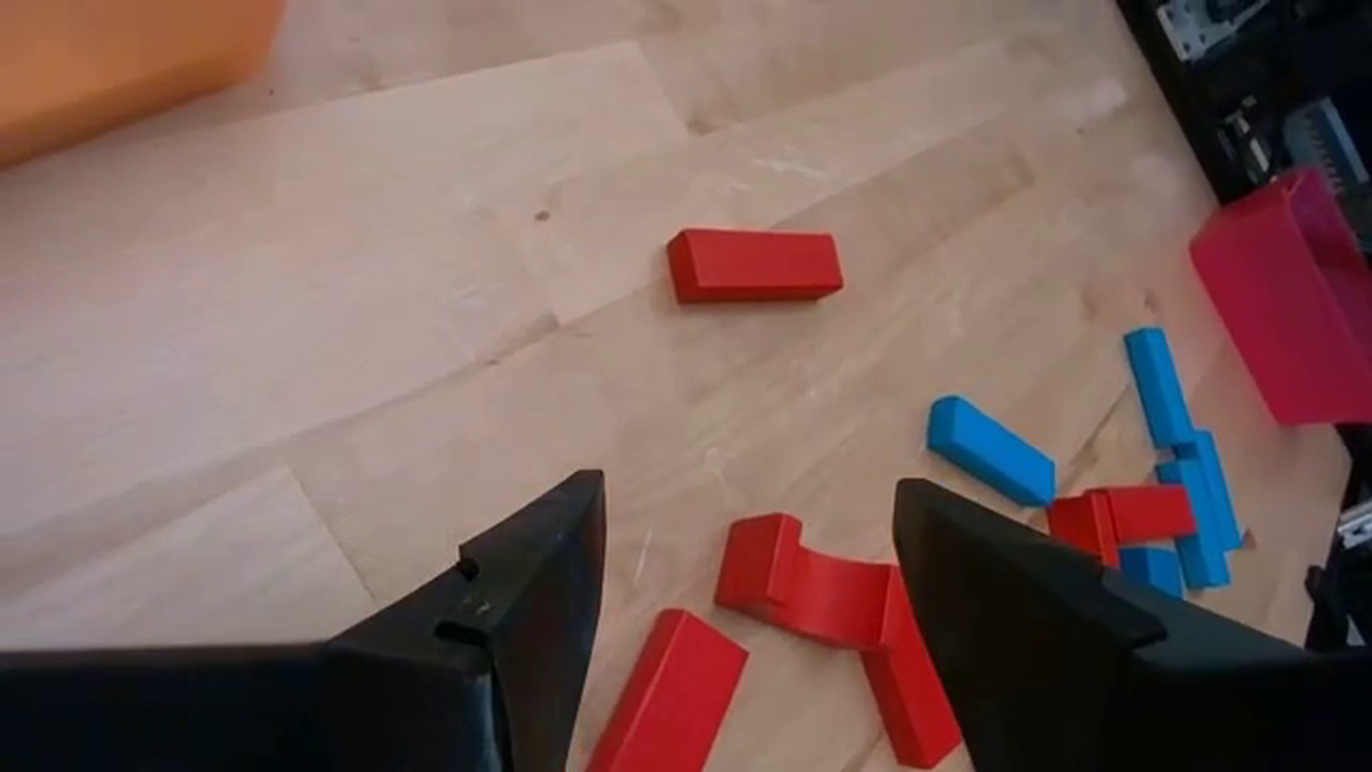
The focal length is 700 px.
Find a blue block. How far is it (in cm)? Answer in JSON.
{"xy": [970, 438], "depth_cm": 31.8}
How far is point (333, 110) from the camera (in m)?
0.216
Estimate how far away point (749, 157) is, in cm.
30.8
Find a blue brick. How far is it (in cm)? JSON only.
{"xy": [1197, 547], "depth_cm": 41.1}
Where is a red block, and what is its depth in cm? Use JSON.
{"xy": [732, 264], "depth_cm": 26.7}
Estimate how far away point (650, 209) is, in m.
0.271
